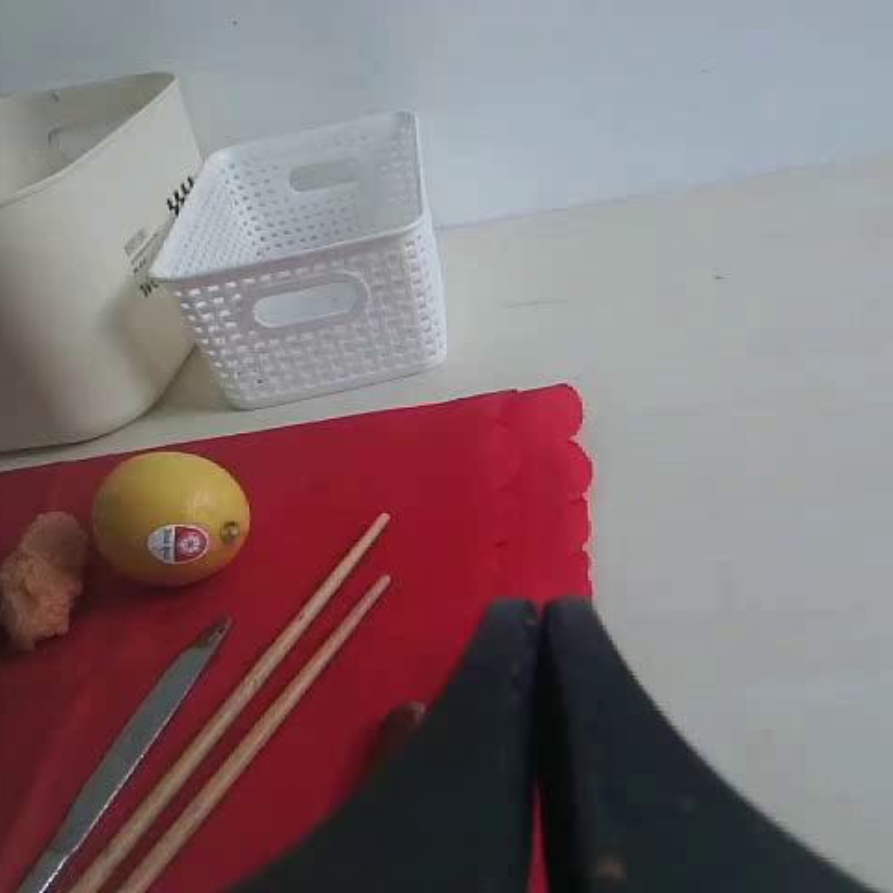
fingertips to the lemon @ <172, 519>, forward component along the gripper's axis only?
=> 23.5 centimetres
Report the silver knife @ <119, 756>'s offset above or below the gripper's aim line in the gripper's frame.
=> 15.9 centimetres down
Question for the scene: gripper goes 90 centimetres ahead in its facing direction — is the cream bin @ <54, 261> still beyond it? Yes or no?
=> no
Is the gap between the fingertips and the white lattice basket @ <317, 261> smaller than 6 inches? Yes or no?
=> no
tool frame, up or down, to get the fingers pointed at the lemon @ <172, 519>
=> down
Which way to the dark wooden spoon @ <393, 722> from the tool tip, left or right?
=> left
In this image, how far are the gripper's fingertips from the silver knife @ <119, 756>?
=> 27.6 centimetres
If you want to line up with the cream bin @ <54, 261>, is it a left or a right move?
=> left
